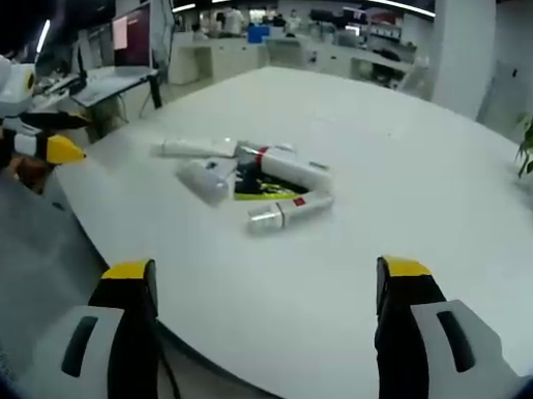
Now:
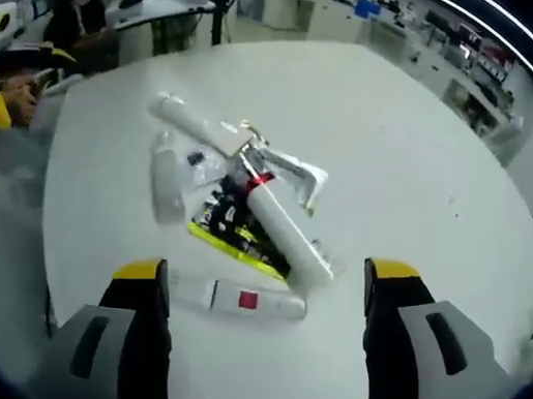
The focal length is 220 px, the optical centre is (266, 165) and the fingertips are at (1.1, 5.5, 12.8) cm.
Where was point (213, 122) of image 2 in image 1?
[209, 143]
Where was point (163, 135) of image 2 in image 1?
[180, 162]
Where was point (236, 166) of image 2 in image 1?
[240, 158]
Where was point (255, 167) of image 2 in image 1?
[254, 148]
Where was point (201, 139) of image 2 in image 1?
[204, 156]
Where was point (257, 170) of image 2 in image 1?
[256, 149]
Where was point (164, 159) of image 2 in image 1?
[195, 168]
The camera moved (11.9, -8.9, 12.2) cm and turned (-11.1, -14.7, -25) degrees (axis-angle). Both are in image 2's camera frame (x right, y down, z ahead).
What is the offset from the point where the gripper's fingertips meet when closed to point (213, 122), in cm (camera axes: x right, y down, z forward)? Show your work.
In image 1: (209, 143)
Lens distortion: small
Without the rotation = (209, 143) rotated by (11.1, 14.7, 25) degrees = (288, 90)
Shift in x = 288 - 213 = 75 px
Pixels from centre = 288 - 266 = 22 px
Depth = (focal length * move right - pixels from centre * move ahead) / shift = (220 * 11.9 - 22 * 12.2) / 75 = (2618 - 268.4) / 75 = 2349.6 / 75 = 31.3 cm
Right of the camera ≈ -7.8 cm
Down from the camera ≈ -6.4 cm
From the fingertips = (right, down, depth) - fingertips = (-7.8, -6.4, 31.3) - (1.1, 5.5, 12.8) = (-8.9, -11.9, 18.5) cm
Between the fingers? no
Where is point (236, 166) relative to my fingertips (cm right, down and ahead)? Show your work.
In image 1: (240, 158)
Lens distortion: small
Without the rotation = (240, 158) rotated by (11.1, 14.7, 25) degrees = (310, 117)
Shift in x = 310 - 236 = 74 px
Pixels from centre = 310 - 266 = 44 px
Depth = (focal length * move right - pixels from centre * move ahead) / shift = (220 * 11.9 - 44 * 12.2) / 74 = (2618 - 536.8) / 74 = 2081.2 / 74 = 28.1 cm
Right of the camera = (x - centre x) * depth / focal length = (236 - 266) * 28.1 / 220 = -3.8 cm
Down from the camera = (y - centre y) * depth / focal length = (166 - 165) * 28.1 / 220 = 0.1 cm
From the fingertips = (right, down, depth) - fingertips = (-3.8, 0.1, 28.1) - (1.1, 5.5, 12.8) = (-4.9, -5.4, 15.3) cm
Between the fingers? no
